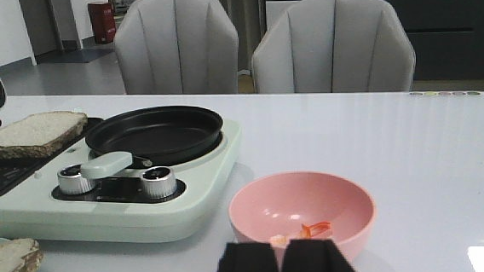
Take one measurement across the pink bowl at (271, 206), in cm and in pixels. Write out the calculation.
Physical size ≈ 12.7 cm
Edge pixels: (233, 198), (371, 222)
Apparent size = √((371 − 233)² + (222 − 198)²) = 140 px
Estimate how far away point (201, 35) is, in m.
1.728
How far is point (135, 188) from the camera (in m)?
0.419
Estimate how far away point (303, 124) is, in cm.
73.3
